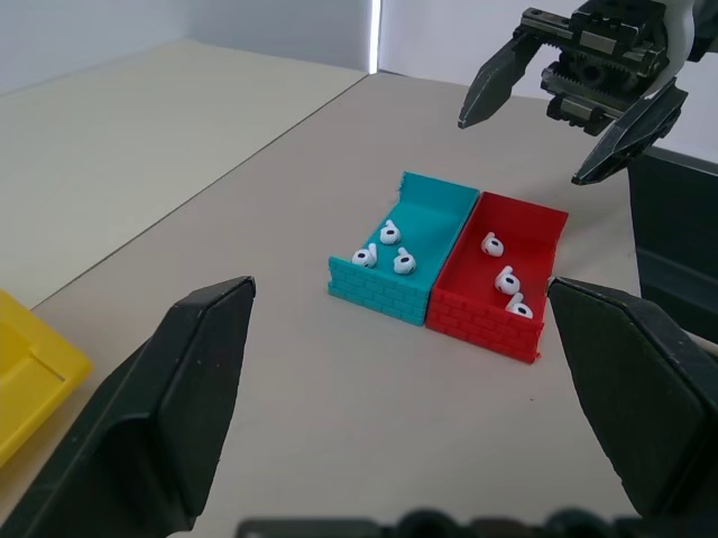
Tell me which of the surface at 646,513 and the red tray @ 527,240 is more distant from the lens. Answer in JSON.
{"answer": "red tray @ 527,240"}
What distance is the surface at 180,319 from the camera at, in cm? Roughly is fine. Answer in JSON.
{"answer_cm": 7}
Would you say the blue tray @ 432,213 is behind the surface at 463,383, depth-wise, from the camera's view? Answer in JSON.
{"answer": true}
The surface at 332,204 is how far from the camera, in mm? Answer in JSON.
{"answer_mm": 398}
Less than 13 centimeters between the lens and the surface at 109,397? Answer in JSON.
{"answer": true}
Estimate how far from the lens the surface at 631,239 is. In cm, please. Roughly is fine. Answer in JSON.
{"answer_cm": 37}
